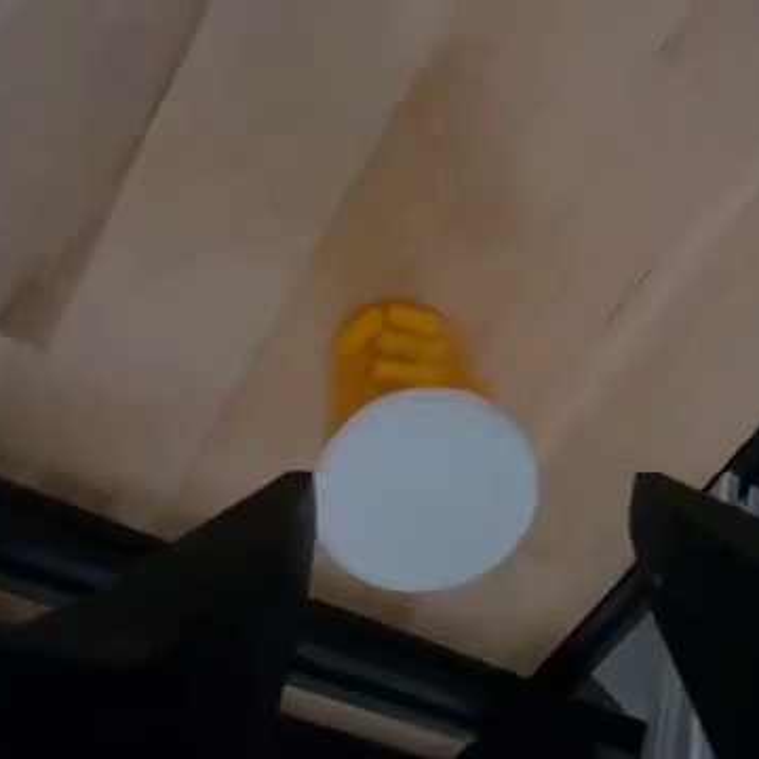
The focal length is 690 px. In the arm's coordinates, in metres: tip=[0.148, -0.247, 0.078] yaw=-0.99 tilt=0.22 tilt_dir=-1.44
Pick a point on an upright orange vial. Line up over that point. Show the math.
Upright orange vial: at (416, 469)
Spot straight below the gripper: (450, 437)
Offset right in the image ≈ -0.006 m
Offset up in the image ≈ -0.006 m
Image right, in the arm's axes = (cos(yaw), sin(yaw)) = (cos(-0.99), sin(-0.99)) = (0.549, -0.836)
Image up, in the arm's axes = (-sin(yaw), cos(yaw)) = (0.836, 0.549)
Move = offset right · image right + offset up · image up = -0.006 · (0.549, -0.836) + (-0.006) · (0.836, 0.549) = (-0.008, 0.002) m
Target = tip + move = (0.148, -0.247) + (-0.008, 0.002) = (0.140, -0.245) m
Distance to move = √((-0.008)² + 0.002²) = 0.008 m
Already lined up (within 0.02 m)? 0.008 < 0.02, so yes
